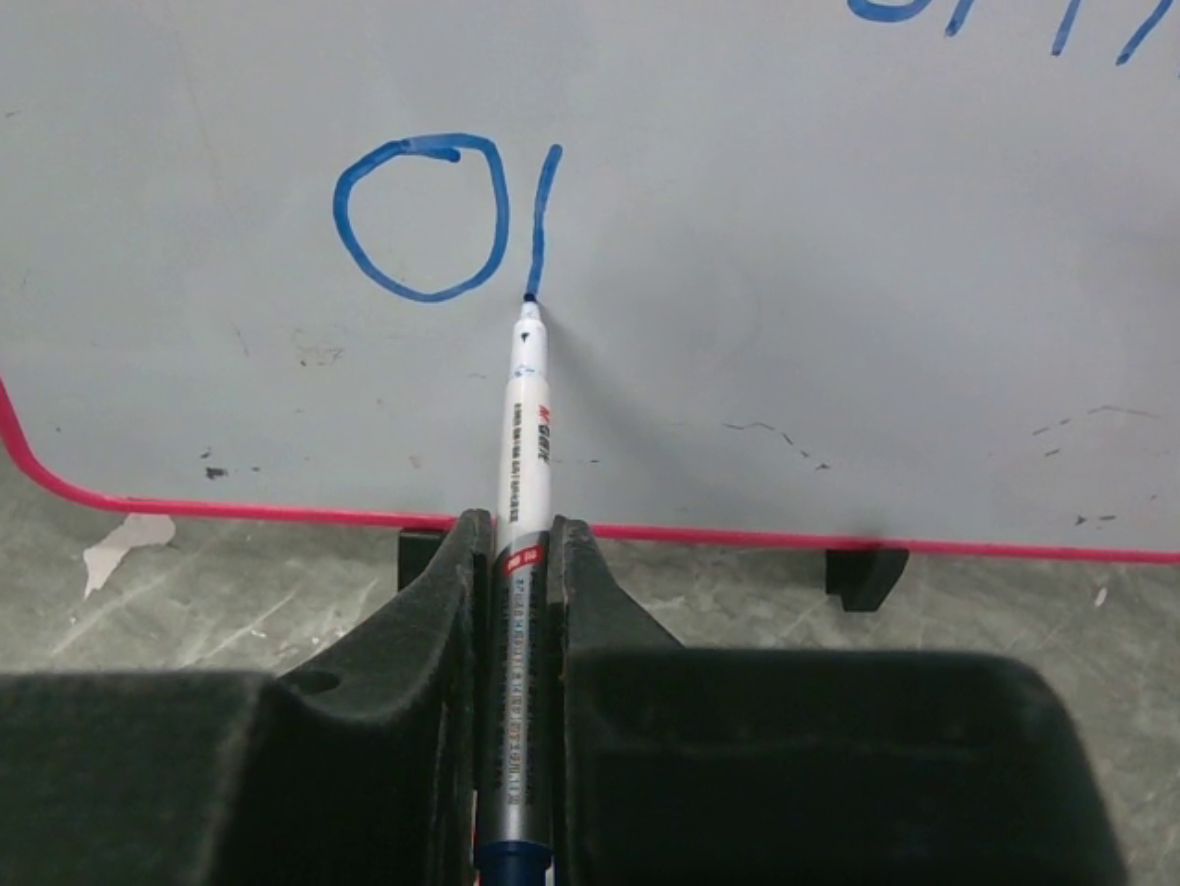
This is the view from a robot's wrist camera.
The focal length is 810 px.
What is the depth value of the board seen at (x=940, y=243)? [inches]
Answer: The board seen at (x=940, y=243) sits 7.6 in from the camera.
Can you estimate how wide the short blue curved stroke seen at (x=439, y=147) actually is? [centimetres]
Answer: The short blue curved stroke seen at (x=439, y=147) is roughly 3.8 cm across.
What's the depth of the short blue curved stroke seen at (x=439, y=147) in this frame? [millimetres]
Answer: The short blue curved stroke seen at (x=439, y=147) is at a depth of 164 mm.
